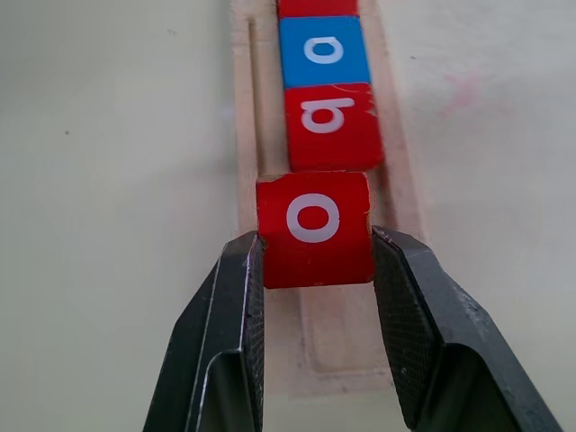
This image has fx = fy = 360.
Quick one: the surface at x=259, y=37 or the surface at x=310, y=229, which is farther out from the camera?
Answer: The surface at x=259, y=37
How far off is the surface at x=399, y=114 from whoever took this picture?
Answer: ~12.3cm
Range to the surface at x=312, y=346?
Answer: ~10.5cm
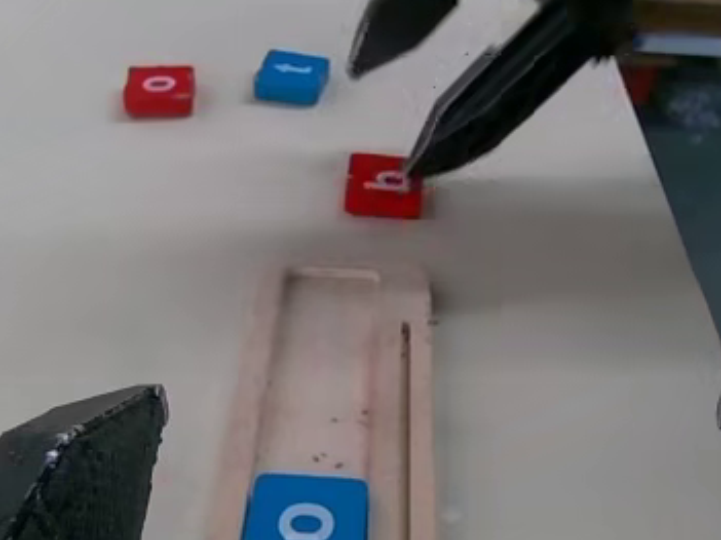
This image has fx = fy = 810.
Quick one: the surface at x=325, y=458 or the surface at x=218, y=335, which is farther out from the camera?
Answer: The surface at x=218, y=335
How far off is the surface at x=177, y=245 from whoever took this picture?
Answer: ~28.9cm
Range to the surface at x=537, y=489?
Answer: ~21.8cm
